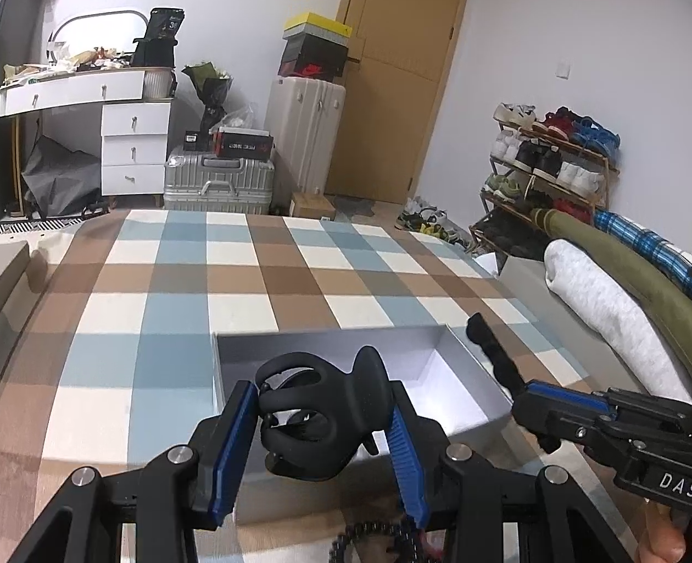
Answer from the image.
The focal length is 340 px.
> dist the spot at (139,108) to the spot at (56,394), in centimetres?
152.3
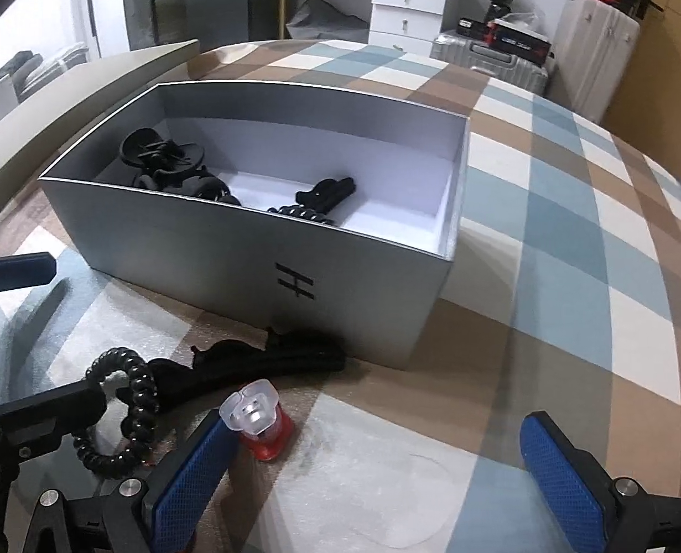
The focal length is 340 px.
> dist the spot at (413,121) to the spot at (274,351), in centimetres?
11.8
